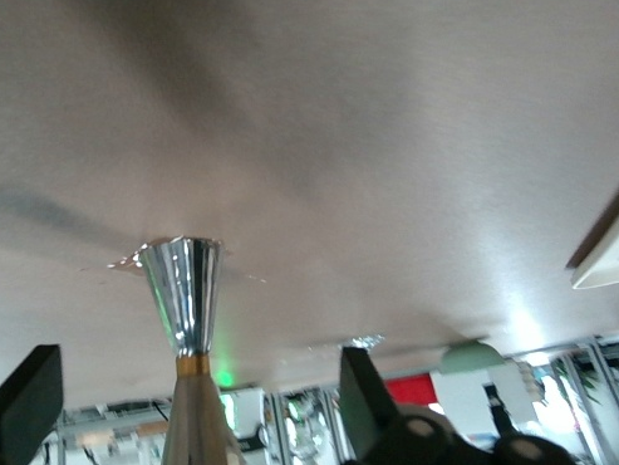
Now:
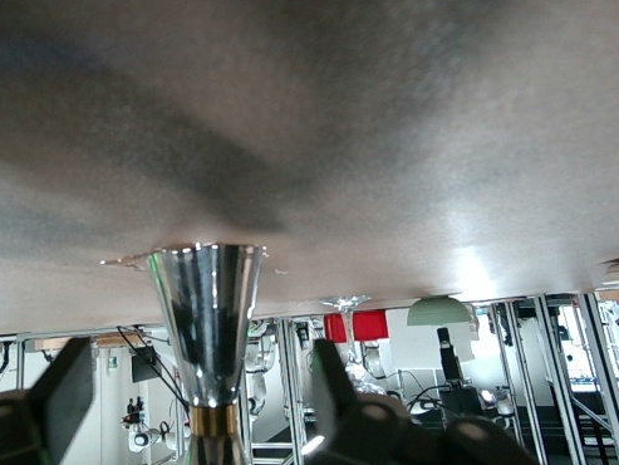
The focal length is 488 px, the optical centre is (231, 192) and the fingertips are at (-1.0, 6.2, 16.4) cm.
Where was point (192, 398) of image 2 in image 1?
[176, 353]
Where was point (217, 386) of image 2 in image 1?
[192, 340]
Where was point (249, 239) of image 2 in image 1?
[222, 234]
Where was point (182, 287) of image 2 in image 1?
[163, 271]
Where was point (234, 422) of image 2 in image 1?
[207, 366]
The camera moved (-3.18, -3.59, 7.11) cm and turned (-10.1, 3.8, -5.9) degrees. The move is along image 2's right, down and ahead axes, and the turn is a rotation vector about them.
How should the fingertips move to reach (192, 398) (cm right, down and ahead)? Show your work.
Match in image 1: (176, 353)
Lens distortion: small
With the camera's turn undone = (176, 353) rotated by (10.1, -3.8, 5.9) degrees = (134, 255)
Parallax in y = 255 − 398 = -143 px
Pixels from centre = 255 − 192 = 63 px
Depth = (focal length × move down − pixels from centre × move ahead) ÷ parallax = (488 × (-3.59) − 63 × 7.11) ÷ (-143) = (-1751.92 − 447.93) ÷ (-143) = -2199.85 ÷ (-143) = 15.4 cm
Right of the camera = (x − centre x) × depth ÷ focal length = (192 − 231) × 15.4 ÷ 488 = -1.2 cm
Down from the camera = (y − centre y) × depth ÷ focal length = (398 − 192) × 15.4 ÷ 488 = 6.5 cm
From the fingertips = (right, down, depth) − fingertips = (-1.2, 6.5, 15.4) − (-1.0, 6.2, 16.4) = (-0.2, 0.3, -1.0) cm
Between the fingers? yes
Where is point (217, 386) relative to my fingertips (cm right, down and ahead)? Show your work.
Match in image 1: (192, 340)
Lens distortion: small
With the camera's turn undone = (192, 340) rotated by (10.1, -3.8, 5.9) degrees = (151, 245)
Parallax in y = 245 − 386 = -141 px
Pixels from centre = 245 − 192 = 53 px
Depth = (focal length × move down − pixels from centre × move ahead) ÷ parallax = (488 × (-3.59) − 53 × 7.11) ÷ (-141) = (-1751.92 − 376.83) ÷ (-141) = -2128.75 ÷ (-141) = 15.1 cm
Right of the camera = (x − centre x) × depth ÷ focal length = (217 − 231) × 15.1 ÷ 488 = -0.4 cm
Down from the camera = (y − centre y) × depth ÷ focal length = (386 − 192) × 15.1 ÷ 488 = 6.0 cm
From the fingertips = (right, down, depth) − fingertips = (-0.4, 6.0, 15.1) − (-1.0, 6.2, 16.4) = (0.6, -0.2, -1.3) cm
Between the fingers? yes
